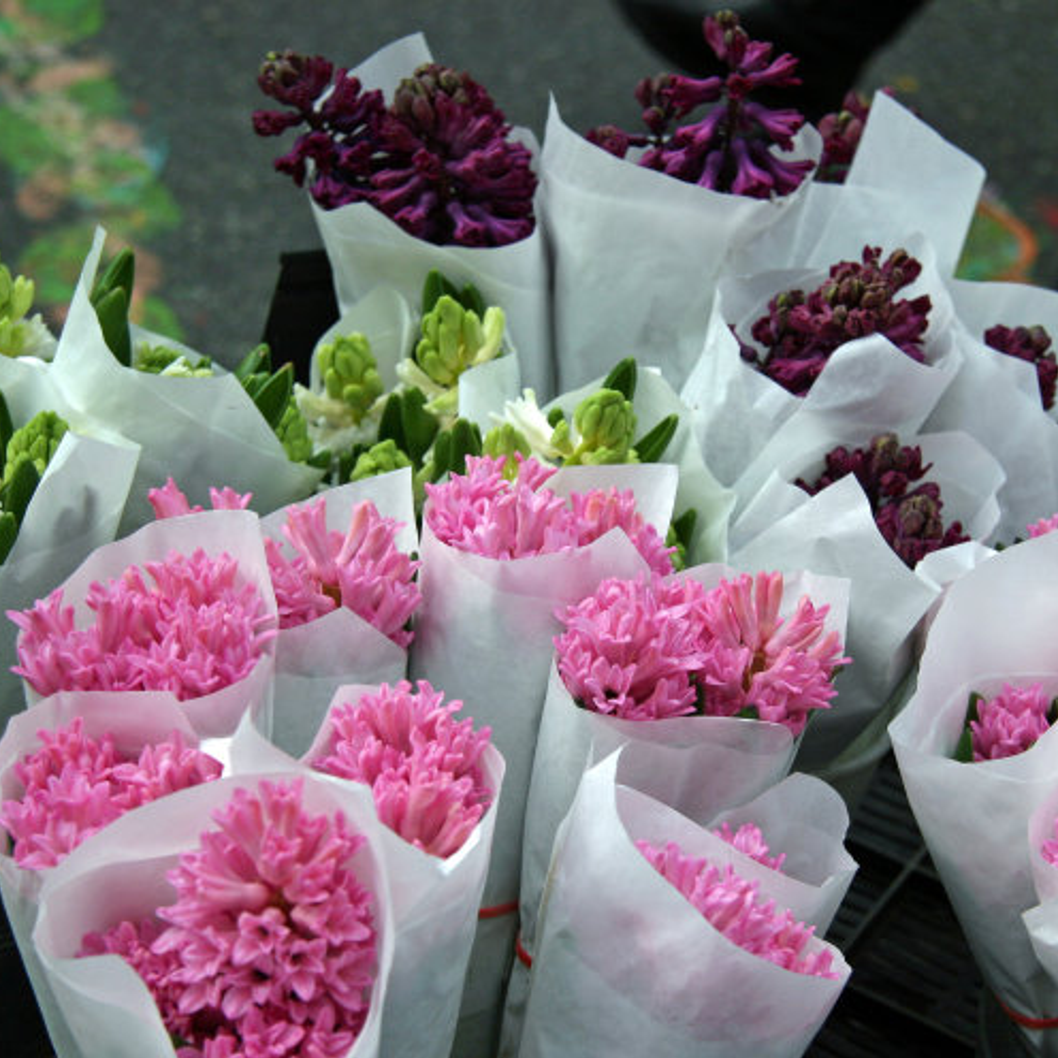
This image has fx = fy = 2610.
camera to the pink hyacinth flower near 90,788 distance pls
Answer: Depth: 112.9 centimetres.
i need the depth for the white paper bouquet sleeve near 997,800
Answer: Approximately 125.5 centimetres.
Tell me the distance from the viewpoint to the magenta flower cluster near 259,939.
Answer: Close to 107.0 centimetres.
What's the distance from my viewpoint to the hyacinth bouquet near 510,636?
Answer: Roughly 128.8 centimetres from the viewpoint.
